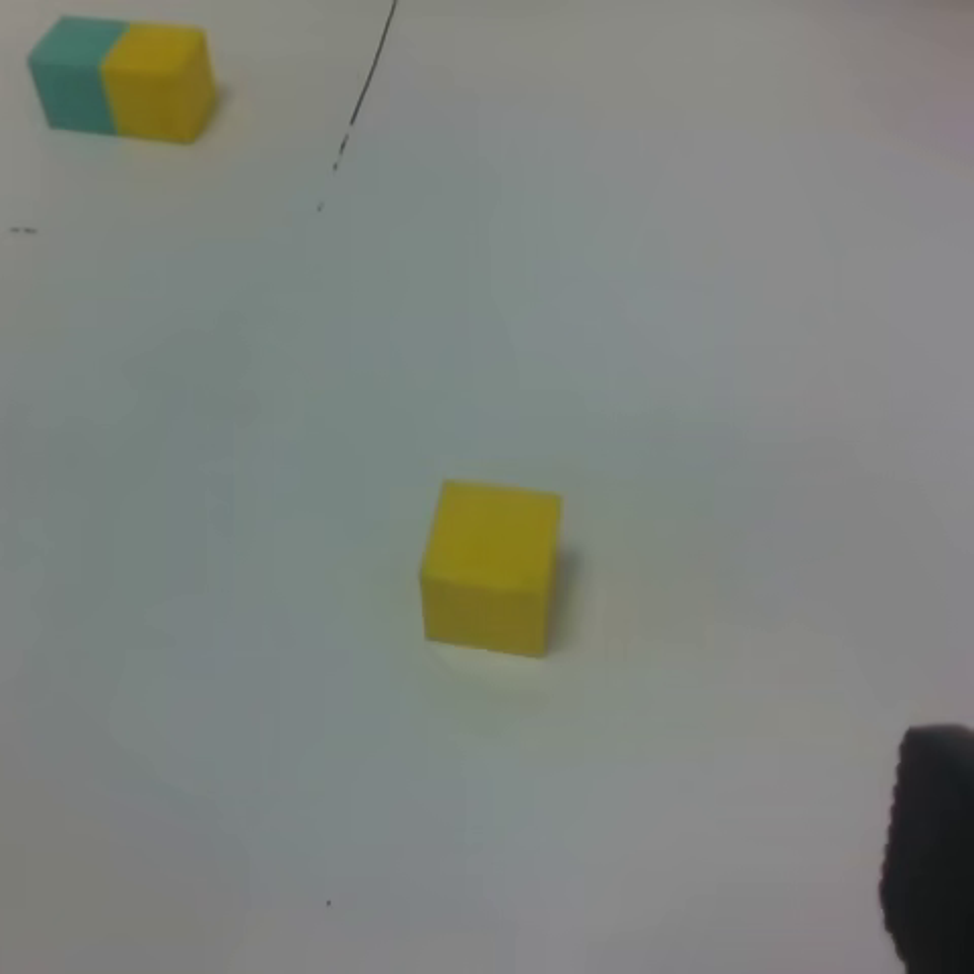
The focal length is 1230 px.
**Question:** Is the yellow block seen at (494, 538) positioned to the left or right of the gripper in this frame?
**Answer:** right

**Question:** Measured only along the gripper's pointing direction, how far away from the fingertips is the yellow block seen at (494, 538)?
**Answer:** 0.254 m

